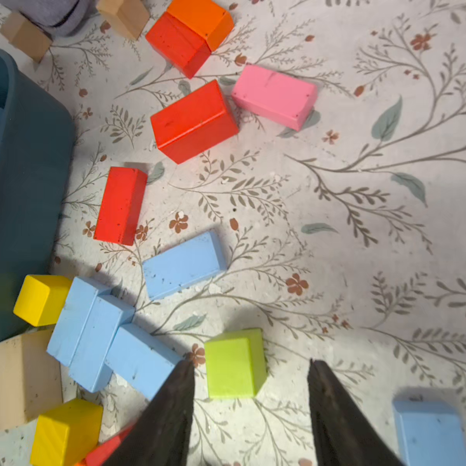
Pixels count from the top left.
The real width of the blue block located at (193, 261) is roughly 1.2in.
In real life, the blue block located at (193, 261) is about 2.5in long.
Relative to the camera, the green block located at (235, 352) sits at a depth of 6.1in.
